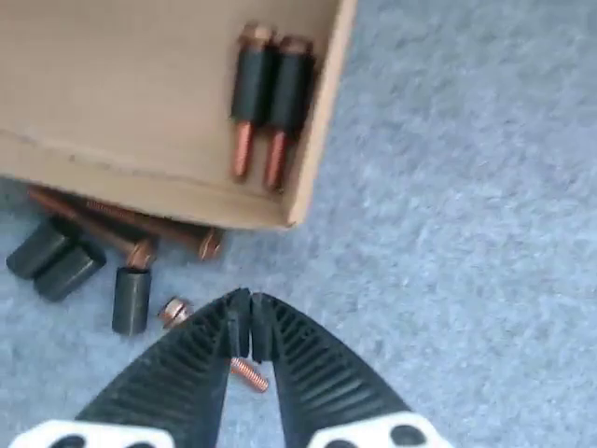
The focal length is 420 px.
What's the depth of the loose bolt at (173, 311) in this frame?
about 9.1 in
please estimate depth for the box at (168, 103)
about 8.8 in
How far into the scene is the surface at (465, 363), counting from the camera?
about 9.5 in
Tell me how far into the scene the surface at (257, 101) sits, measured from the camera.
about 8.2 in
